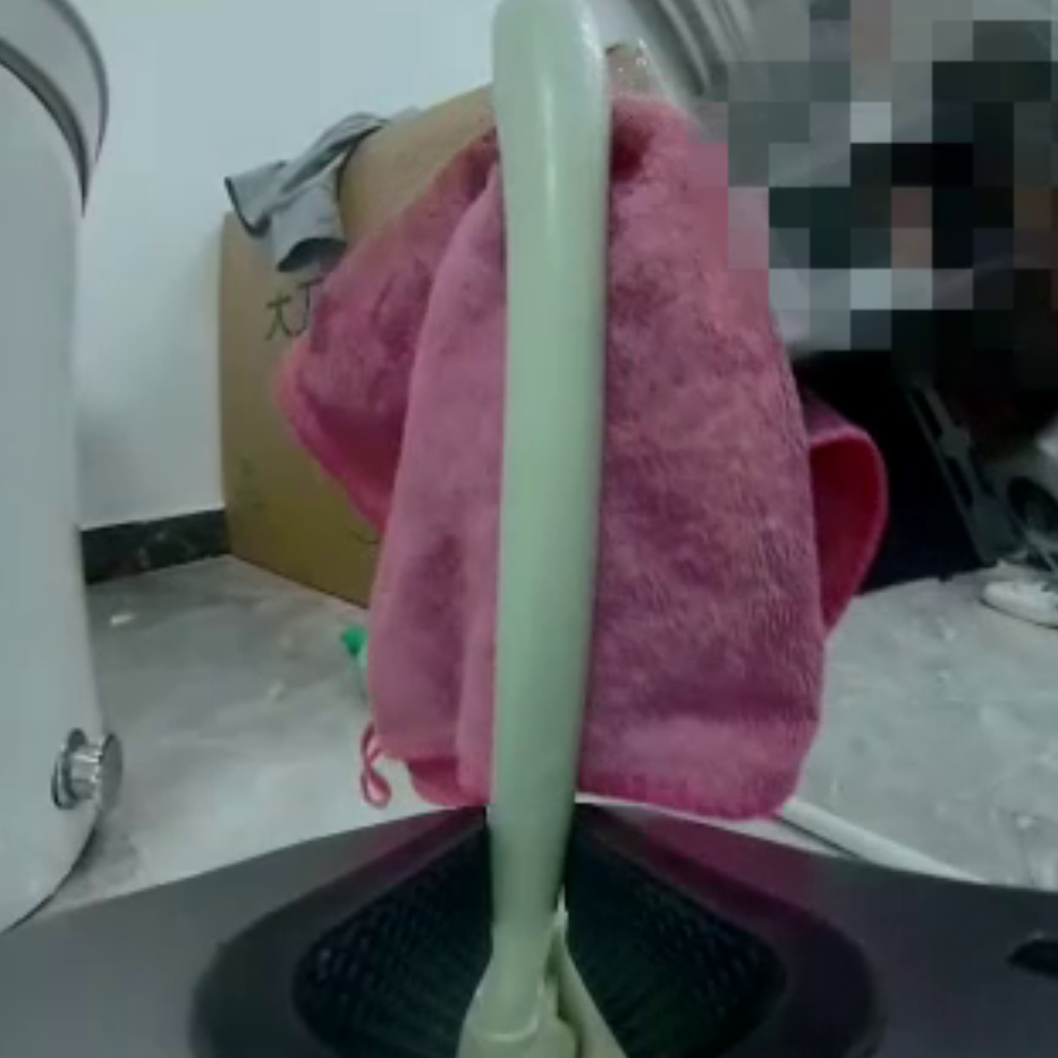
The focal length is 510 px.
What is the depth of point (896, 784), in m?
0.358
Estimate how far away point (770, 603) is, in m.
0.087
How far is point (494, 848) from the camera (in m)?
0.096
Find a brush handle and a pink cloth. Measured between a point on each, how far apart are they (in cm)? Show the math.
Brush handle: at (556, 229), depth ≈ 7.6 cm
Pink cloth: at (746, 501), depth ≈ 8.4 cm
Gap in the image plane ≈ 5.6 cm
Depth gap = 8.4 − 7.6 = 0.8 cm
Distance = √(gap in the image plane² + depth gap²) = √(5.6² + 0.8²) = 5.7 cm
